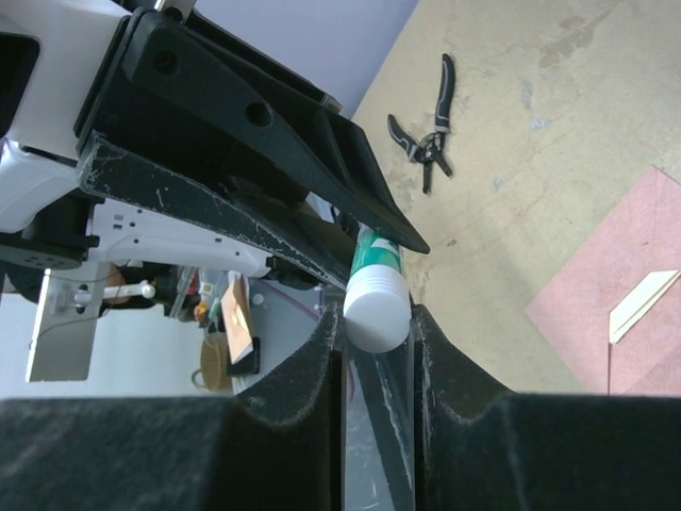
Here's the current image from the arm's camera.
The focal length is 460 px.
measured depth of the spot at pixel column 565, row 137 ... 40.9 cm
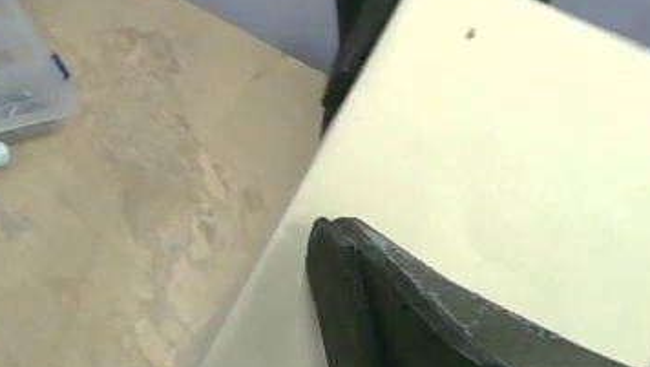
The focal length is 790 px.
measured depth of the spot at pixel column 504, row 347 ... 9.4 cm
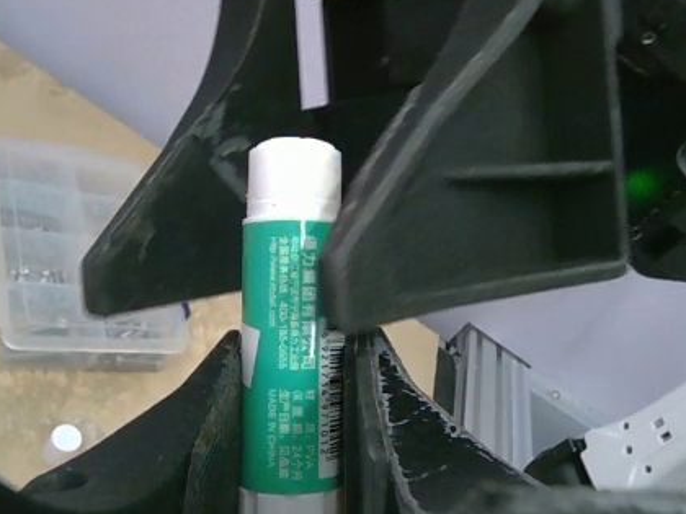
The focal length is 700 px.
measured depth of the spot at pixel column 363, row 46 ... 20.5 cm
